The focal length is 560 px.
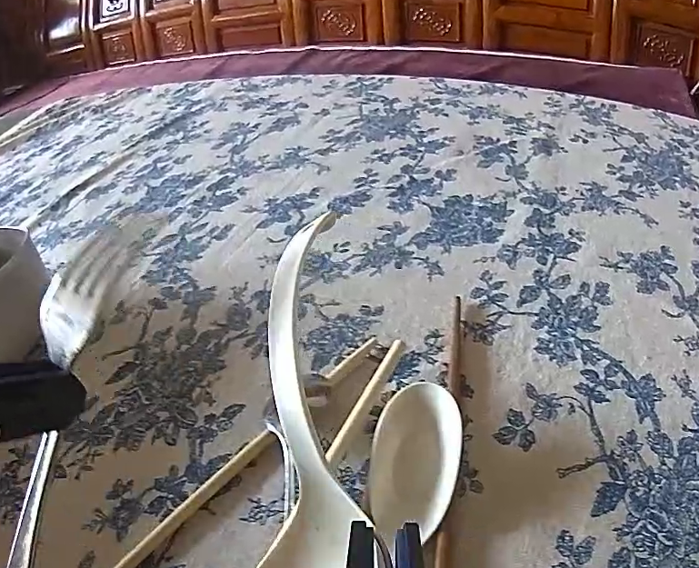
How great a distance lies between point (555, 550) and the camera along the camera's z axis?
167mm

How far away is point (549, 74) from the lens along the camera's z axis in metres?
0.919

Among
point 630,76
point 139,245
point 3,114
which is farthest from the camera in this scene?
point 3,114

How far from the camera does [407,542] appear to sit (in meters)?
0.104

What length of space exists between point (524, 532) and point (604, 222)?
8.72 inches

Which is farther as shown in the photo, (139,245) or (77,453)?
(139,245)

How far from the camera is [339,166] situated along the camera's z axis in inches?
16.31

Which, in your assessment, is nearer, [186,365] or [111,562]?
[111,562]

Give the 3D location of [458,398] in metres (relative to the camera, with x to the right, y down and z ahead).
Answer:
(0.045, 0.047, 0.226)

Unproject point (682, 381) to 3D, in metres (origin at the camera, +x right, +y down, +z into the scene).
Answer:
(0.151, 0.038, 0.220)

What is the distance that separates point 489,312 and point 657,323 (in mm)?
87

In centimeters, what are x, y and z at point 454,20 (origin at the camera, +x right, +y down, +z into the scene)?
(21.1, -58.1, 110.7)

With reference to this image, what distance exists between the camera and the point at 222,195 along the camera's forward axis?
0.401 m

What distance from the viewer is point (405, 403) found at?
0.665ft

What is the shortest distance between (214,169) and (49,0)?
165.9cm

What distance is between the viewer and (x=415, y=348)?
0.254 meters

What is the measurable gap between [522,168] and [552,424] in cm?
23.2

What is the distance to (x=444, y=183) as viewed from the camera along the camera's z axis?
1.241 ft

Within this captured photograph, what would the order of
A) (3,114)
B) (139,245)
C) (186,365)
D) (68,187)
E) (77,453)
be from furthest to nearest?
(3,114)
(68,187)
(139,245)
(186,365)
(77,453)

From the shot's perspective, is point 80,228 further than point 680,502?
Yes

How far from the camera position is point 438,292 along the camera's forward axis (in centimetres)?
28.4

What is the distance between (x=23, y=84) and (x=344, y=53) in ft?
4.113

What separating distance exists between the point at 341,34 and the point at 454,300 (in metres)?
1.126
